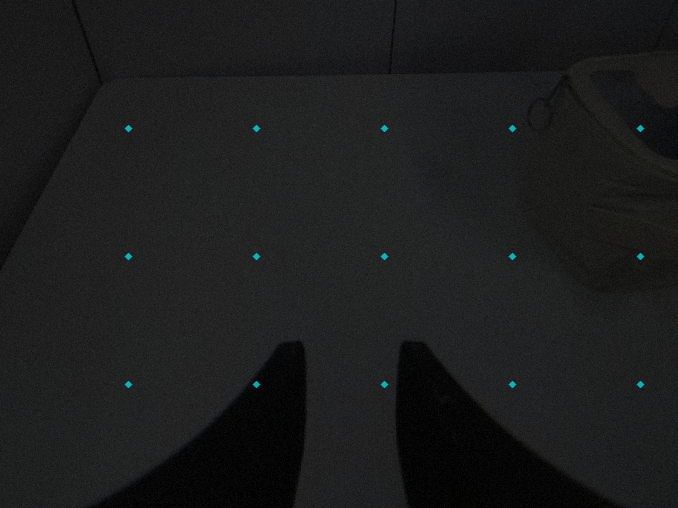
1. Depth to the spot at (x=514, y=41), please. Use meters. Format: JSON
{"value_m": 0.808}
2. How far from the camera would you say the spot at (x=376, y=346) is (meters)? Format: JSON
{"value_m": 0.434}
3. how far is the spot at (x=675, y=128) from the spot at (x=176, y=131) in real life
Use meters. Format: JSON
{"value_m": 0.537}
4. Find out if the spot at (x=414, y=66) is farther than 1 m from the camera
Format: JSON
{"value": false}
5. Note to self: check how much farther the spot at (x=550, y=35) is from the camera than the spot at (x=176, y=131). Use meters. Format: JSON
{"value_m": 0.138}
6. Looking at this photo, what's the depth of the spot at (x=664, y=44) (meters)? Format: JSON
{"value_m": 0.831}
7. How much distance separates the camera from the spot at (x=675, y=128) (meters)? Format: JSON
{"value_m": 0.398}
